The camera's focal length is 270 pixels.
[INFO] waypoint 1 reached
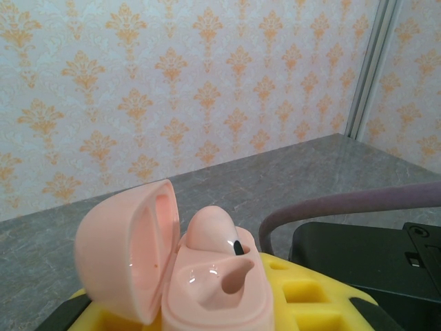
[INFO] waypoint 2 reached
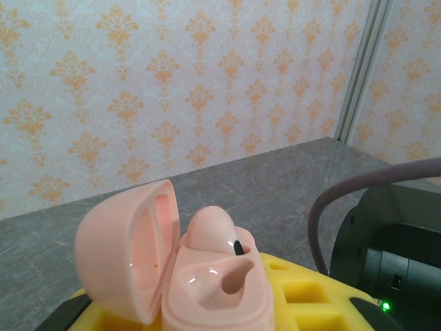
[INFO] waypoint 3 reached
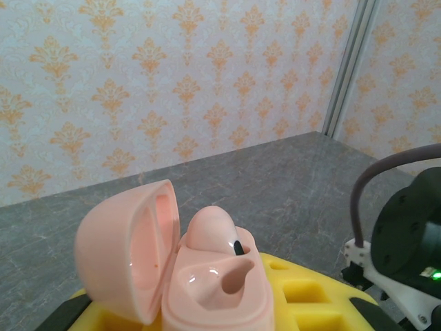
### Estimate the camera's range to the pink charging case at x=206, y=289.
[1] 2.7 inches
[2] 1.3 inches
1

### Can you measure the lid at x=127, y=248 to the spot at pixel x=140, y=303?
0.5 inches.

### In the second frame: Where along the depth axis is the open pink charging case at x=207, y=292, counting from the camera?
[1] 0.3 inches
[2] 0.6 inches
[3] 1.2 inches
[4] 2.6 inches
4

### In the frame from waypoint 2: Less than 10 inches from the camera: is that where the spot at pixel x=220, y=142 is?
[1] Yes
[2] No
2

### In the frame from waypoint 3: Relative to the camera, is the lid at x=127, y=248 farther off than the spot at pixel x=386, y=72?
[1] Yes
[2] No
2

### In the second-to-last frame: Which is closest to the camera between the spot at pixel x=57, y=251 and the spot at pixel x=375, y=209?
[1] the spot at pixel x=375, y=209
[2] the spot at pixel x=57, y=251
1

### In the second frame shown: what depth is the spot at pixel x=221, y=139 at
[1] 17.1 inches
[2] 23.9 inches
2

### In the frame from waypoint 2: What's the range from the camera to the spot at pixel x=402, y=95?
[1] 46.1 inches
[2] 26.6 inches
2

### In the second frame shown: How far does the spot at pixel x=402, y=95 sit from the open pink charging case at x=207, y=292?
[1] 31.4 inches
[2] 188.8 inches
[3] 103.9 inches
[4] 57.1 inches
1

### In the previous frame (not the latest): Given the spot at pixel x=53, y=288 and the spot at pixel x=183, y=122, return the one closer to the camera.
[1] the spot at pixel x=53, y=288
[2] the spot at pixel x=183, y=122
1

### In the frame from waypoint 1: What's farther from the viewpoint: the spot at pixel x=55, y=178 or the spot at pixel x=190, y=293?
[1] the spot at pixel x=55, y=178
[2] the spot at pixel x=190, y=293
1

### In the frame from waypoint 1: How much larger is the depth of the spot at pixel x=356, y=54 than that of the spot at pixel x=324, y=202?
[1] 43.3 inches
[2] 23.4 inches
2

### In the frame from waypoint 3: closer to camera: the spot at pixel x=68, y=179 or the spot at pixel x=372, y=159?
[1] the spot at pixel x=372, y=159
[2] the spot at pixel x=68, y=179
2

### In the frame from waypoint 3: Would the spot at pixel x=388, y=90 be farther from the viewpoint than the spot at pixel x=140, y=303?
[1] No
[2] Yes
2

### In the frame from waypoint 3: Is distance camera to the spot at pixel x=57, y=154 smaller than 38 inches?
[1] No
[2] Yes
2

